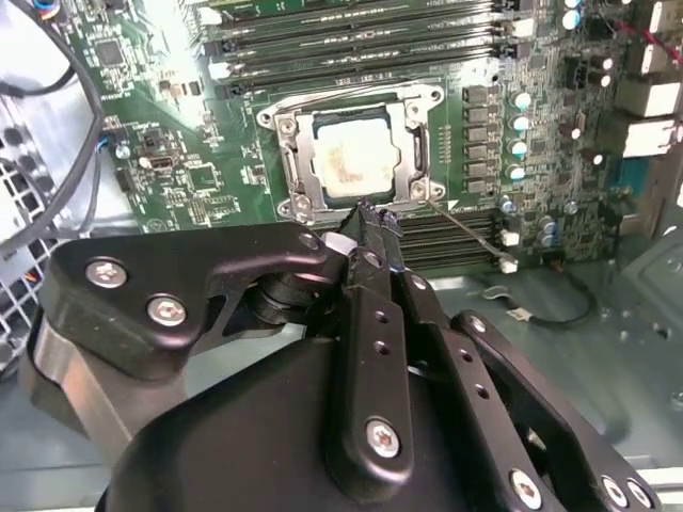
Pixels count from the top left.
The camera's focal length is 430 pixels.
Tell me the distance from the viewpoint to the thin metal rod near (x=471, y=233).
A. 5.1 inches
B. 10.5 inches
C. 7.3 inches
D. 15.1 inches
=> B.
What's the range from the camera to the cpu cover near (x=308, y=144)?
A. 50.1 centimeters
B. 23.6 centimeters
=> B.
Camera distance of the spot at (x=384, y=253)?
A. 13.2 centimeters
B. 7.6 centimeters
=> A.
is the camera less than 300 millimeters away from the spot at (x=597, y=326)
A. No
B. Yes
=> B.
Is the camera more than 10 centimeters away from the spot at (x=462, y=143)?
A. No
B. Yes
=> B.
